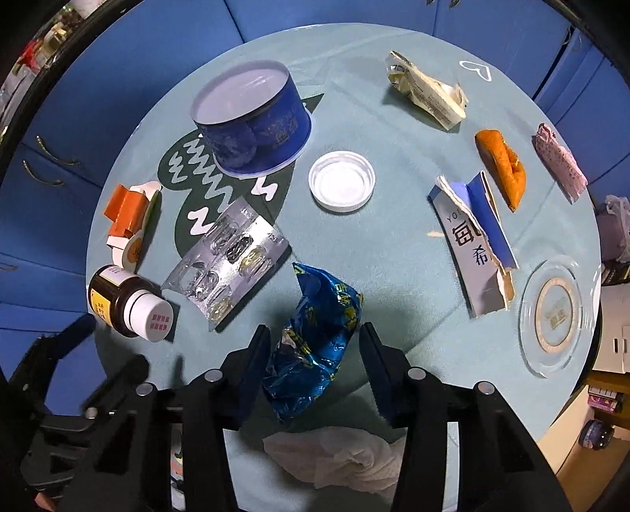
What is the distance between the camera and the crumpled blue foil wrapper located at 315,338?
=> 4.4 in.
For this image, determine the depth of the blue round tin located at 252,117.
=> 4.6 in.
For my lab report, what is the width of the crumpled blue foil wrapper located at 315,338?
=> 1.3 in.
